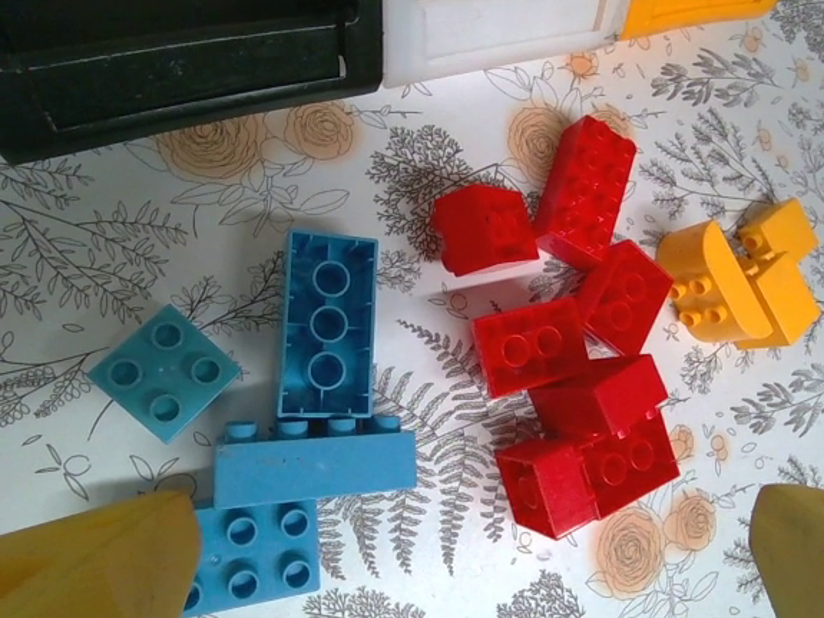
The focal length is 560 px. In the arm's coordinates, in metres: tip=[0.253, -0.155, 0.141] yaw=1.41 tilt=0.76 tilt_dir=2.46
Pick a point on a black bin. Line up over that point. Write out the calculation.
Black bin: pixel (174, 50)
Where the gripper would land: (347, 468)
Gap right in the picture ≈ -0.058 m
Gap up in the picture ≈ 0.123 m
Picture right, in the arm's axes = (cos(yaw), sin(yaw)) = (cos(1.41), sin(1.41)) = (0.160, 0.987)
Picture up, in the arm's axes = (-sin(yaw), cos(yaw)) = (-0.987, 0.160)
Move = gap right × picture right + gap up × picture up = -0.058 × (0.160, 0.987) + 0.123 × (-0.987, 0.160) = (-0.131, -0.038) m
Goal = tip + move = (0.253, -0.155) + (-0.131, -0.038) = (0.122, -0.193) m
Length of the move = √((-0.131)² + (-0.038)²) = 0.136 m
Lined up to begin with (within 0.02 m)? 0.136 ≥ 0.02, so no
